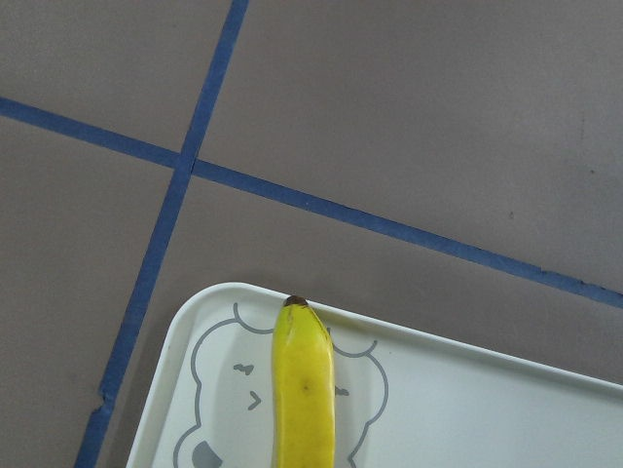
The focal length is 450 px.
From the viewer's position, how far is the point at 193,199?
0.850 ft

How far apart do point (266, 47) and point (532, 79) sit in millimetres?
184

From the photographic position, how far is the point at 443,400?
0.269 meters

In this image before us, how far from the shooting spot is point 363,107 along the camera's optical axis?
0.286m

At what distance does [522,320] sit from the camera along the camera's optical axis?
0.286 m

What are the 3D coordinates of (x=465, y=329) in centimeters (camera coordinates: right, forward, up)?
(9.5, 27.8, -5.7)

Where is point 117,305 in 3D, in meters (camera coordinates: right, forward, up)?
(-0.105, 0.244, -0.037)

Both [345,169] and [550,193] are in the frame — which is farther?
[550,193]

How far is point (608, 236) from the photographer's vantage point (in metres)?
0.306

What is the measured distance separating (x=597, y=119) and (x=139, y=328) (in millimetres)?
330

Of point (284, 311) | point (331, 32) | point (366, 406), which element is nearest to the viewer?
point (284, 311)

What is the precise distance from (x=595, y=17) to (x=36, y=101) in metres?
0.379

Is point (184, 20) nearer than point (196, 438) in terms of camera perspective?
No

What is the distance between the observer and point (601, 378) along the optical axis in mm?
291

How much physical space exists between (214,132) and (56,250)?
108 millimetres

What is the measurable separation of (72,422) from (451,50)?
31.7 cm

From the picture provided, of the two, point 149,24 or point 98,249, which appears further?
point 149,24

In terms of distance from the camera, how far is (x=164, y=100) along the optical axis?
26.4 cm

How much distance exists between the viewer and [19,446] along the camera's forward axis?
0.226 meters

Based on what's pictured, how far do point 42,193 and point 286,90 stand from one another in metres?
0.150

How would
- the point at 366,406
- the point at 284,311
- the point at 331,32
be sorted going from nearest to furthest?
the point at 284,311 → the point at 366,406 → the point at 331,32

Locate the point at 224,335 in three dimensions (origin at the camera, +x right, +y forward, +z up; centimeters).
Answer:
(-4.8, 25.1, -5.5)

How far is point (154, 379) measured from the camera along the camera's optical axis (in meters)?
0.232
